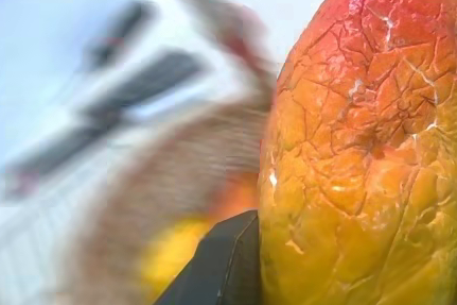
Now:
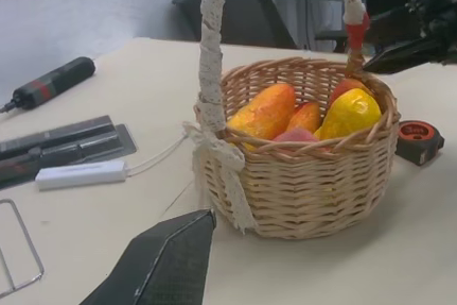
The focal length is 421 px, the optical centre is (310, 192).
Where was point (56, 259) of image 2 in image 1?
hidden
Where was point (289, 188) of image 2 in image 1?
hidden
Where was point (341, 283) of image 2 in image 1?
out of view
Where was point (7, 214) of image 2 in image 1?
hidden
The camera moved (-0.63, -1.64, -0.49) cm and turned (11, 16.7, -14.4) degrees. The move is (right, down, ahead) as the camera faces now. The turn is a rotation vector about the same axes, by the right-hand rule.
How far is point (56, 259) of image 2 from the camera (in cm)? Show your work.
In image 1: hidden, so can't triangulate
Depth by eye ≈ 38.7 cm
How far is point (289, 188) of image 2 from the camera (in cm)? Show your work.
In image 1: hidden, so can't triangulate
Depth by eye ≈ 33.9 cm
